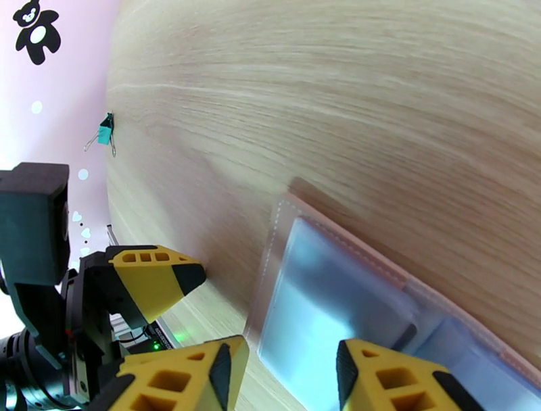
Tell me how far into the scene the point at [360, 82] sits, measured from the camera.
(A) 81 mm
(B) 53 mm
(A)
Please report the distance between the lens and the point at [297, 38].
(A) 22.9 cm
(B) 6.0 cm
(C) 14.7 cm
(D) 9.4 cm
(D)
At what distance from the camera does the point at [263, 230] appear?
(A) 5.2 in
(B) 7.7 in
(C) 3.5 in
(A)
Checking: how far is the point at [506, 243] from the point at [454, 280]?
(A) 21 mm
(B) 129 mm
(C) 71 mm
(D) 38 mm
(A)
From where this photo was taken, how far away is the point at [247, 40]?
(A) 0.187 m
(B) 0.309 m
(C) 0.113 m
(C)
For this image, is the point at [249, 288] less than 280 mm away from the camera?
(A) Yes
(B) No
(A)
